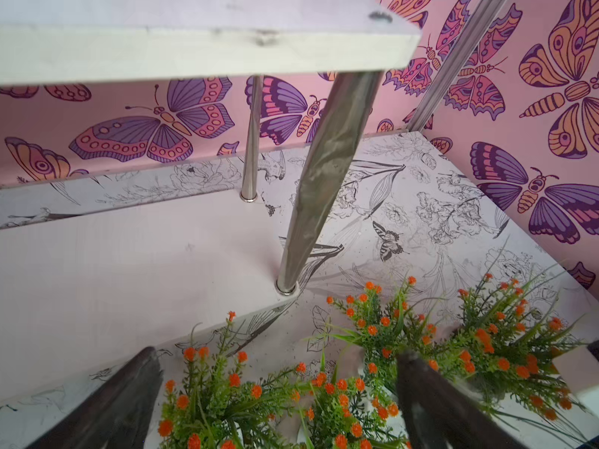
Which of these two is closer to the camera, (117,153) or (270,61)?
(270,61)

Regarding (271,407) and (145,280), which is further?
(145,280)

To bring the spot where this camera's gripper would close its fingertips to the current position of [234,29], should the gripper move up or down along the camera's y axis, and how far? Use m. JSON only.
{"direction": "up", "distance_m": 0.115}

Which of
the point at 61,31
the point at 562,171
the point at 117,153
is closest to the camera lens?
the point at 61,31

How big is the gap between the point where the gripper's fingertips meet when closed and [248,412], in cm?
12.5

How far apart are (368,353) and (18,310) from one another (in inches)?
15.15

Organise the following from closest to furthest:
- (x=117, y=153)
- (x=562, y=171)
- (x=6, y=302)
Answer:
(x=6, y=302) < (x=117, y=153) < (x=562, y=171)

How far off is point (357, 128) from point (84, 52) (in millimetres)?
143

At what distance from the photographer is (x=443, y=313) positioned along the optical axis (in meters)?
0.46

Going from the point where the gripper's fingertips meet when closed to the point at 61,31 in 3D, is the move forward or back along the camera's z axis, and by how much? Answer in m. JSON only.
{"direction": "back", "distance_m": 0.029}

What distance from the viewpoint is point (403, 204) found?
598 millimetres

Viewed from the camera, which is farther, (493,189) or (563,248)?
(493,189)

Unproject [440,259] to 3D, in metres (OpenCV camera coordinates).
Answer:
(0.278, 0.064, 0.526)

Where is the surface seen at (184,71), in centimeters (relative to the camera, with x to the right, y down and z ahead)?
(-4.3, -5.3, 8.9)

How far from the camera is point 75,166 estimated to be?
45.1cm

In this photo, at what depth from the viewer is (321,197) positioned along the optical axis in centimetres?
21.8

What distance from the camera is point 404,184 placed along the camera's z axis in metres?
0.64

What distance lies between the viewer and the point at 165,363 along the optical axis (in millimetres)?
315

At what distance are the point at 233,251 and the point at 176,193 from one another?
0.21m

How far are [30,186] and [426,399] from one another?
0.63 meters

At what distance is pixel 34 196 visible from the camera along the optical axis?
0.40 metres

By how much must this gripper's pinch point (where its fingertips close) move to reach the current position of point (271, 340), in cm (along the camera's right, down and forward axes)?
(-3.4, 10.7, 26.8)

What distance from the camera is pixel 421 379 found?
0.278ft

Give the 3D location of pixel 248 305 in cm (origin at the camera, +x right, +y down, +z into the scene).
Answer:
(-6.6, 9.7, 31.8)

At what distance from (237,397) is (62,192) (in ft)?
1.57

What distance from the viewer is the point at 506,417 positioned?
381mm

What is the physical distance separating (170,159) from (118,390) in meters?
0.55
